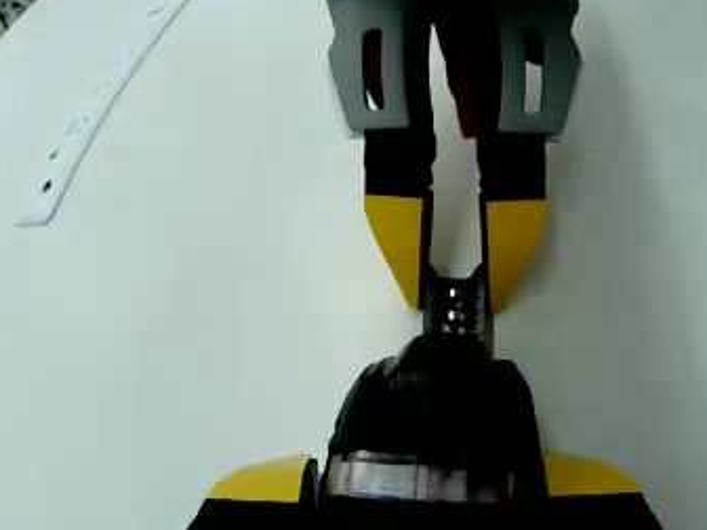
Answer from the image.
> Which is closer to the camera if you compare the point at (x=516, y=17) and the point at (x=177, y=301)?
point at (x=516, y=17)
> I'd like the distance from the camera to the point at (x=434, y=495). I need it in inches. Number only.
2.9
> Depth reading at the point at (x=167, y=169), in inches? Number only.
9.9
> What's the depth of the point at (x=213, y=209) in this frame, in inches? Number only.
8.9
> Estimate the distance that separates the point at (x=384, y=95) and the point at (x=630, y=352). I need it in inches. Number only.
5.3
